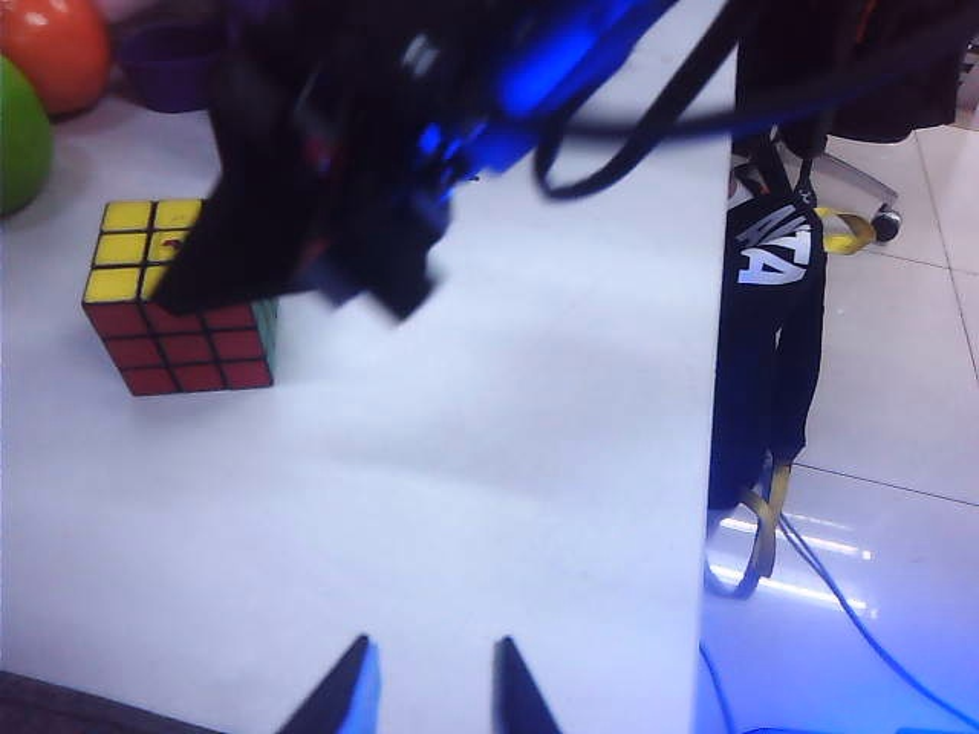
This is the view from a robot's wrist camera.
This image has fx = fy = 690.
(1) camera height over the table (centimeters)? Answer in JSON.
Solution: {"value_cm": 25.3}
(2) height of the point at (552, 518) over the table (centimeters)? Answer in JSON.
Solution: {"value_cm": 0.0}
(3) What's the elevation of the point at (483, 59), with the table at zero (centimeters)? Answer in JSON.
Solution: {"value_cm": 17.7}
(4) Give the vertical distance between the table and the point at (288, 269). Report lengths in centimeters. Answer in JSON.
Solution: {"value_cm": 11.8}
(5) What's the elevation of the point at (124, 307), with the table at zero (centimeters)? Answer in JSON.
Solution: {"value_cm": 5.3}
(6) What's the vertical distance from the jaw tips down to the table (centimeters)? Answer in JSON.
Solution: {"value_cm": 15.4}
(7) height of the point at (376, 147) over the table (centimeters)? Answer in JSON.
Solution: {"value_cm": 16.1}
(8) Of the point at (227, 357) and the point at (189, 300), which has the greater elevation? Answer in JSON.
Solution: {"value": "point at (189, 300)"}
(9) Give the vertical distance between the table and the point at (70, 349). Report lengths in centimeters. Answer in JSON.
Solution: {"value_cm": 0.0}
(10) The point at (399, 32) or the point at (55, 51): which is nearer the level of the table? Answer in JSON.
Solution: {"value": "point at (55, 51)"}
